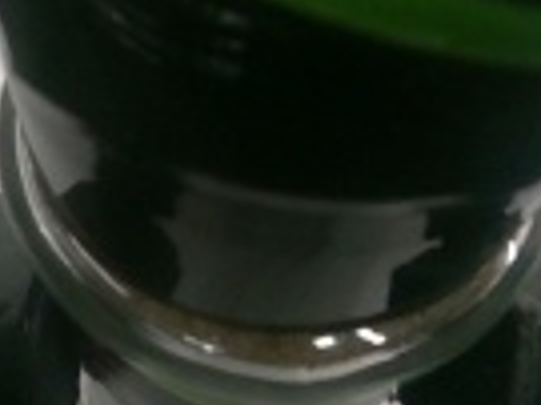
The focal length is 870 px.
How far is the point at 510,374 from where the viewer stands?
3.05 inches

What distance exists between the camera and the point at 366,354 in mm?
64

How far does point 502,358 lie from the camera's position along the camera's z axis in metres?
0.079

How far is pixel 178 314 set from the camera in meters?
0.060

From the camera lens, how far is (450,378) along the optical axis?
89 mm

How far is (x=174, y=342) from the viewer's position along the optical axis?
60 millimetres

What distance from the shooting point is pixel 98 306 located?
0.200ft
